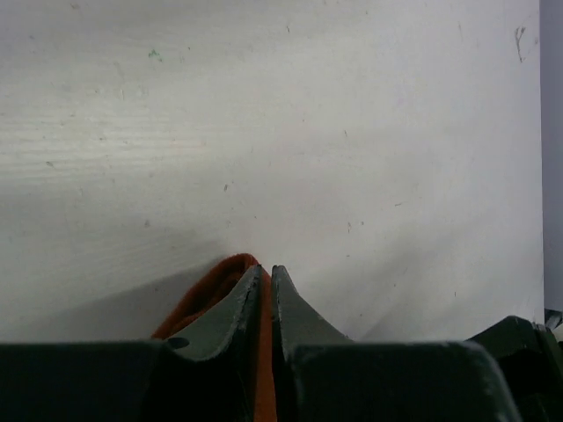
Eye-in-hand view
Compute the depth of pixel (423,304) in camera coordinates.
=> Looks like 312 millimetres.
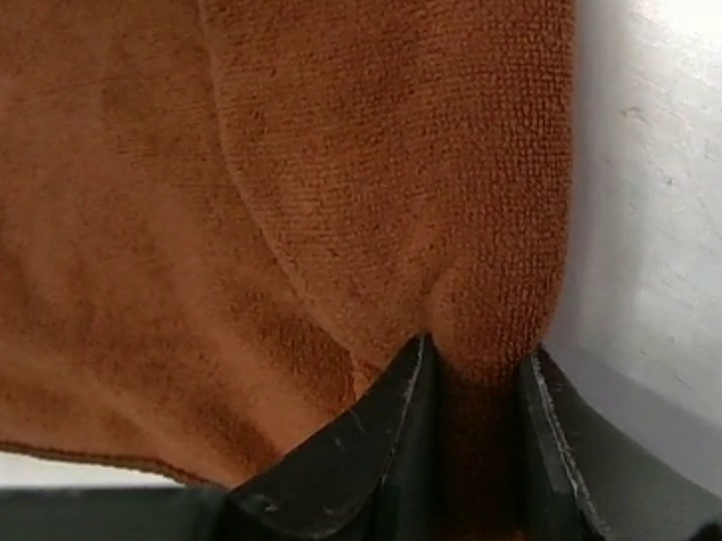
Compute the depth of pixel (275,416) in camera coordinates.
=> Looks like 186 millimetres.
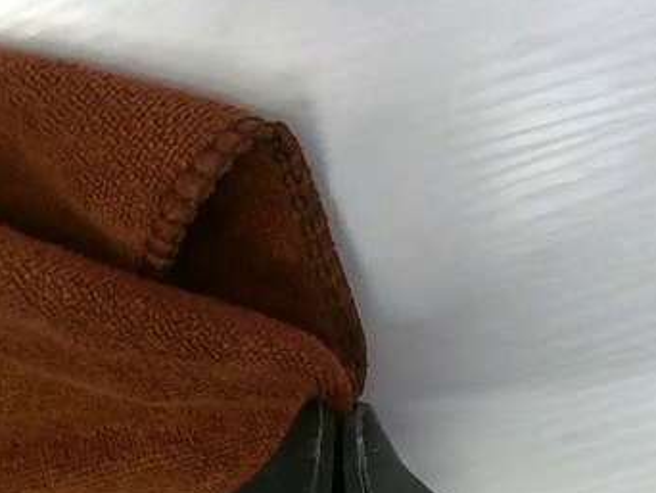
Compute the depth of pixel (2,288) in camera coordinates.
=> Looks like 122 millimetres.
